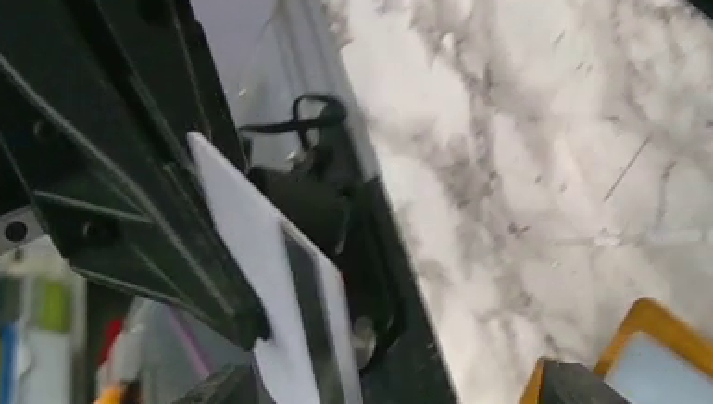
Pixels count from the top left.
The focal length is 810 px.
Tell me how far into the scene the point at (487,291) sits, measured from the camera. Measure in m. 0.370 meters
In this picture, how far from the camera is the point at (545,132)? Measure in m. 0.358 meters
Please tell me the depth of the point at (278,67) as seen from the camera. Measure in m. 0.695 meters
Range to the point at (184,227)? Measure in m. 0.181 meters
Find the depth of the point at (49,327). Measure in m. 2.464 meters
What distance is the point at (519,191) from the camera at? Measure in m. 0.365 meters
